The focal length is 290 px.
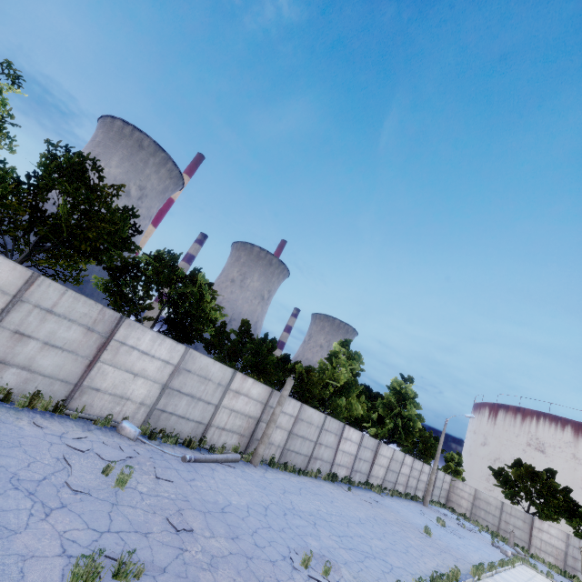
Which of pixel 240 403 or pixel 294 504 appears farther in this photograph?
pixel 240 403

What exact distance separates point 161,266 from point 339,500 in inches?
669

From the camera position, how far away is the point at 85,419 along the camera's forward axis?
34.2 ft

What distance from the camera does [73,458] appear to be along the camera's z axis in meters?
7.40

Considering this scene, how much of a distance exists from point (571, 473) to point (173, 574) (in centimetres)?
10987

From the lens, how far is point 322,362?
26.8 meters

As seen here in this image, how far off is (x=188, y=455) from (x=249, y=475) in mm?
3599

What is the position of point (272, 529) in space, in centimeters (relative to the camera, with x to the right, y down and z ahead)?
(-58, 741, 903)

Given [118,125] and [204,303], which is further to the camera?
[118,125]

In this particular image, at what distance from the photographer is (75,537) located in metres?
5.19

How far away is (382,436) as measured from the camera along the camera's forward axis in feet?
110

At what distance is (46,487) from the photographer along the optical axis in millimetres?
6078

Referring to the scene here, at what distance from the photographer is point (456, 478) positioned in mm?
39562

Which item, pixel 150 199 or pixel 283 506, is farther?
pixel 150 199

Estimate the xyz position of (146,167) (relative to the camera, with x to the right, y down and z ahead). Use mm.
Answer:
(-35941, -30726, 72562)

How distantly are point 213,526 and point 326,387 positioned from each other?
58.2 ft

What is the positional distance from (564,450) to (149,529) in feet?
363

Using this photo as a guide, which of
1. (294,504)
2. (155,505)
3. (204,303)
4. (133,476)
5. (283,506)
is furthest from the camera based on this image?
(204,303)

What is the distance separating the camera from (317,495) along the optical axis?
1515 cm

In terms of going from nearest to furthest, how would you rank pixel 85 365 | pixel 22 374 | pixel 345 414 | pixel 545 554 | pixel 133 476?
pixel 133 476
pixel 22 374
pixel 85 365
pixel 345 414
pixel 545 554

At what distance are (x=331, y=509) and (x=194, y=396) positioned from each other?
27.7ft

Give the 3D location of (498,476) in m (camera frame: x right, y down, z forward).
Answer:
(27.16, 24.19, 38.03)

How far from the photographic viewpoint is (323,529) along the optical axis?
11.0 metres
